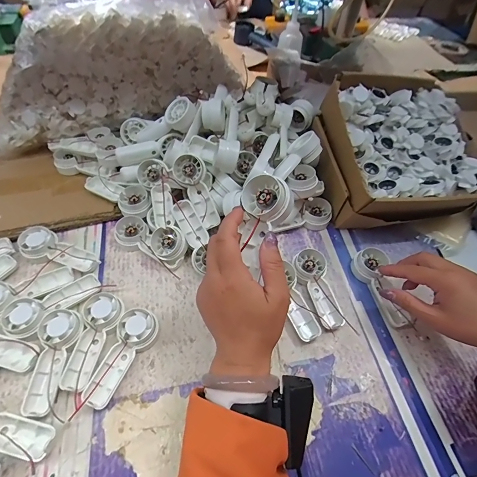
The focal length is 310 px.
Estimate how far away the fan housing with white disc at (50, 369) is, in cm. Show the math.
Edges: (68, 309), (25, 416)
Real size ≈ 12.8 cm
Apparent size = √((68 - 25)² + (416 - 309)²) = 115 px
Depth = focal length · real size / apparent size = 310 · 12.8 / 115 = 34.5 cm
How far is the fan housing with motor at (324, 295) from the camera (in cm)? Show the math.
Edges: (300, 251), (359, 334)
Real size ≈ 13.8 cm
Apparent size = √((359 - 300)² + (334 - 251)²) = 102 px
Depth = focal length · real size / apparent size = 310 · 13.8 / 102 = 41.9 cm
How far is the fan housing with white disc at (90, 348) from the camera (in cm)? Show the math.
Edges: (110, 293), (61, 389)
Real size ≈ 12.6 cm
Apparent size = √((110 - 61)² + (389 - 293)²) = 108 px
Depth = focal length · real size / apparent size = 310 · 12.6 / 108 = 36.2 cm
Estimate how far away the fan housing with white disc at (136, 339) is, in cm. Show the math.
Edges: (147, 310), (95, 410)
Real size ≈ 12.9 cm
Apparent size = √((147 - 95)² + (410 - 310)²) = 113 px
Depth = focal length · real size / apparent size = 310 · 12.9 / 113 = 35.4 cm
